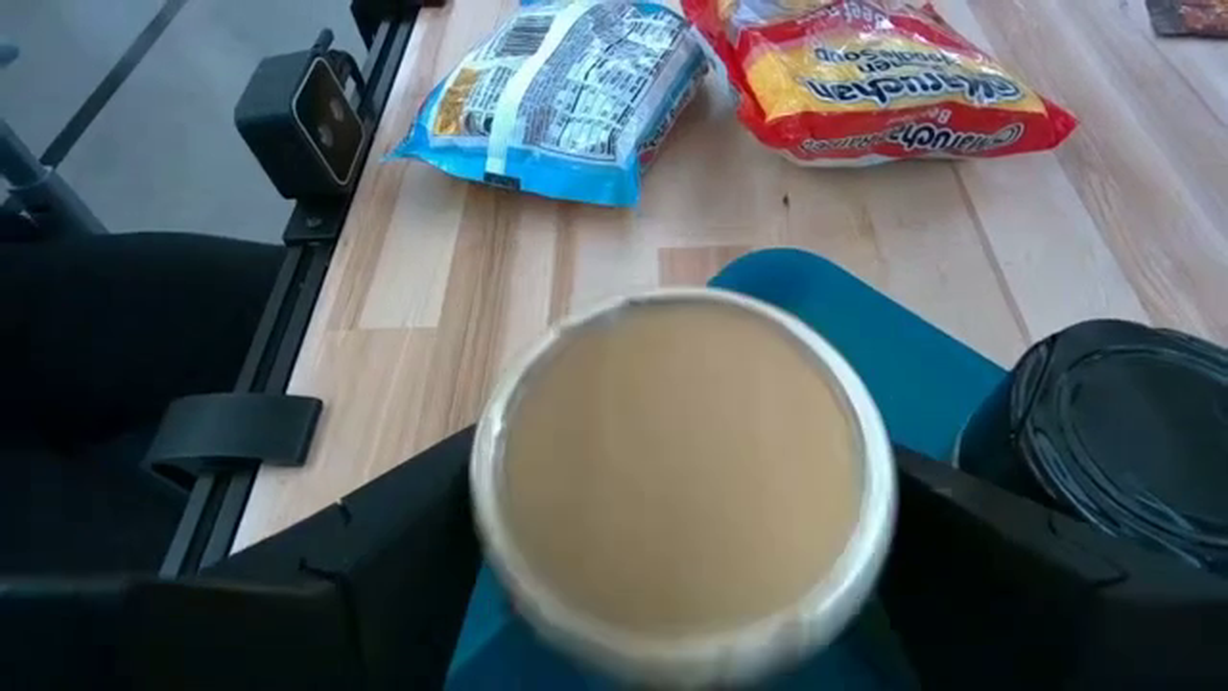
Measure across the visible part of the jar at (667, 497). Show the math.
Actual size: about 5.5 cm
Edges: (496, 573), (875, 406)
Size in the image = sqrt((875 - 496)^2 + (573 - 406)^2) = 414 px
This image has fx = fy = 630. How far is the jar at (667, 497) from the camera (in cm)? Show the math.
Distance = focal length * actual size / size in the image = 630 * 5.5 / 414 = 8.4 cm
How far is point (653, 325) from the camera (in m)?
0.099
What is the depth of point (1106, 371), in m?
0.099
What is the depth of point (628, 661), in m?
0.072
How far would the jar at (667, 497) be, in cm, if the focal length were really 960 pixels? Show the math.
Distance = focal length * actual size / size in the image = 960 * 5.5 / 414 = 12.8 cm
